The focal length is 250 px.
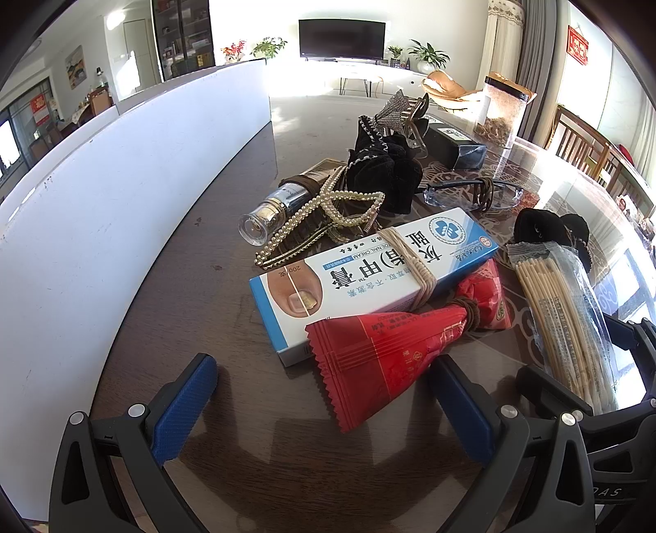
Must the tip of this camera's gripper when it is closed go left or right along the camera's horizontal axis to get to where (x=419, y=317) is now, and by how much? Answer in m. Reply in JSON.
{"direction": "right", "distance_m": 0.040}

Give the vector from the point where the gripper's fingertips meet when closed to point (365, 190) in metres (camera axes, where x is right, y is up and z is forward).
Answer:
(0.028, 0.094, 0.020)

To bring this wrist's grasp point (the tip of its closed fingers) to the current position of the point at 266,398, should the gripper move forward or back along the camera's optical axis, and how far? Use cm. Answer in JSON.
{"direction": "back", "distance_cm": 2.1}

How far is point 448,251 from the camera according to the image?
12.1 centimetres

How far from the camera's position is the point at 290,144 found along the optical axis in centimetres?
26.0

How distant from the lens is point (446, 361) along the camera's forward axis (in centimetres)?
9.9

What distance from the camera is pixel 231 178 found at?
0.713 ft

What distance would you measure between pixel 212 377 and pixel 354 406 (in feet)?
0.221

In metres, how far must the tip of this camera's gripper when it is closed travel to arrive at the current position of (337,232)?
0.074

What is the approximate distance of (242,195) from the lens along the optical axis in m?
0.200

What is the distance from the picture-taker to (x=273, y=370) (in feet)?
0.386

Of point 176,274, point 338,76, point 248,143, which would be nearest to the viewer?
point 176,274

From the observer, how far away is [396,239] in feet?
0.404

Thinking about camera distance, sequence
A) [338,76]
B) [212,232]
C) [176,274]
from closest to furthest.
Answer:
[176,274] < [212,232] < [338,76]

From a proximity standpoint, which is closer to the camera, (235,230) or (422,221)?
(422,221)

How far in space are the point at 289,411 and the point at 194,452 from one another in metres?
0.054

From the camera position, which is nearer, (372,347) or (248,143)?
(372,347)

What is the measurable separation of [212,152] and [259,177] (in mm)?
53

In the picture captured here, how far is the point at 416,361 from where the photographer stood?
0.290 feet

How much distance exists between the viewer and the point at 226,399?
0.108 metres

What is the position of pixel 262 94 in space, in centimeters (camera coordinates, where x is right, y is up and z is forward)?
(-7.8, 24.9, 25.6)

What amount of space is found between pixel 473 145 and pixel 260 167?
0.232 meters

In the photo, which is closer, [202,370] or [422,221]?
[202,370]

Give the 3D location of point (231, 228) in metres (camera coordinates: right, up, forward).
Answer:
(-0.067, 0.041, 0.176)

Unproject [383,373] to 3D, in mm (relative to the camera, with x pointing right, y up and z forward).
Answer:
(22, -32, 85)

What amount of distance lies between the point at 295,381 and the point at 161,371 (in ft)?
0.252

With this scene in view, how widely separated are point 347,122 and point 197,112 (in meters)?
0.223
